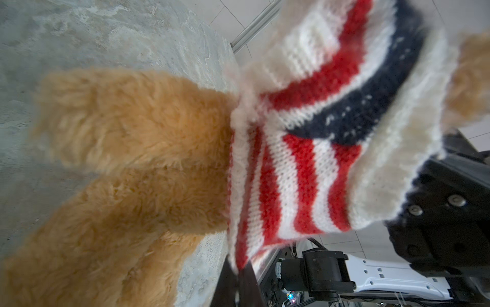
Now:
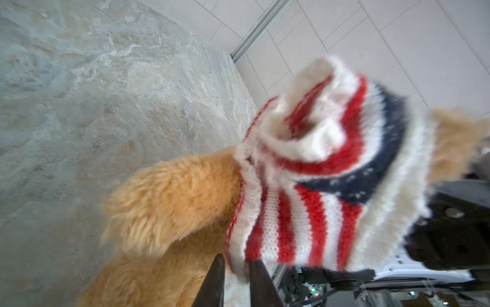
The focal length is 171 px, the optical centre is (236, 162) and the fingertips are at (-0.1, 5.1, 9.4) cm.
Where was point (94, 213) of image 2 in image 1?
[41, 194]
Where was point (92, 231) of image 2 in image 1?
[35, 216]
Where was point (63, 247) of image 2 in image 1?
out of view
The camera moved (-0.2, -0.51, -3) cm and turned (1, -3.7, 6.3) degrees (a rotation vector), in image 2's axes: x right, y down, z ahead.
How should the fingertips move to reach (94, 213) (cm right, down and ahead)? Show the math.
Same point in image 1: (41, 194)
Lens distortion: small
Without the rotation = (41, 194) rotated by (-1, 3.7, -6.3) degrees = (68, 214)
Parallax in x = 68 - 94 = -26 px
Pixels from centre = 68 - 236 = -168 px
Depth = (focal length × move right - pixels from centre × move ahead) / parallax = (171 × (-0.2) - (-168) × (-3)) / (-26) = (-34.2 - 504) / (-26) = -538.2 / (-26) = 20.7 cm
Right of the camera ≈ -17.2 cm
Down from the camera ≈ 5.7 cm
Offset = (right, down, depth) - fingertips = (-17.2, 5.7, 20.7) - (-0.1, 5.1, 9.4) = (-17.1, 0.6, 11.3) cm
Would closing now pinch that exact spot? no
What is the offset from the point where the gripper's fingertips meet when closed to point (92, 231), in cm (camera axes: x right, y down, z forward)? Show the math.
Same point in image 1: (35, 216)
Lens distortion: small
Without the rotation = (35, 216) rotated by (-1, 3.7, -6.3) degrees = (65, 235)
Parallax in x = 65 - 92 = -27 px
Pixels from centre = 65 - 236 = -171 px
Depth = (focal length × move right - pixels from centre × move ahead) / parallax = (171 × (-0.2) - (-171) × (-3)) / (-27) = (-34.2 - 513) / (-27) = -547.2 / (-27) = 20.3 cm
Right of the camera ≈ -17.1 cm
Down from the camera ≈ 7.5 cm
Offset = (right, down, depth) - fingertips = (-17.1, 7.5, 20.3) - (-0.1, 5.1, 9.4) = (-17.0, 2.4, 10.9) cm
Would closing now pinch that exact spot? no
